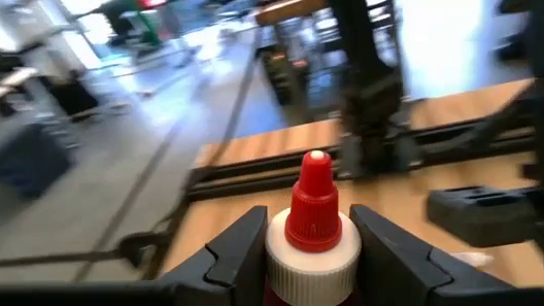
Query: In terms of distance to the camera, which is greater: the surface at (57, 99) or the surface at (56, 189)? Return JSON.
Result: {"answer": "surface at (57, 99)"}
Query: Camera distance of the surface at (228, 87)? Use m. Return JSON.
Result: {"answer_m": 3.4}
Query: From the camera's viewpoint, is the surface at (77, 255) closer in than the surface at (149, 145)? Return JSON.
Result: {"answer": true}
Query: Where along the depth axis is the surface at (219, 43), counting from the camera? Use m. Return JSON.
Result: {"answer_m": 4.6}
Query: Q: distance between the surface at (56, 189) and the surface at (219, 43)? Use m. Return JSON.
Result: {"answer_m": 2.7}
Query: Any idea how far the surface at (77, 255) is from the surface at (57, 99)? Use m. Return JSON.
Result: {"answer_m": 2.1}
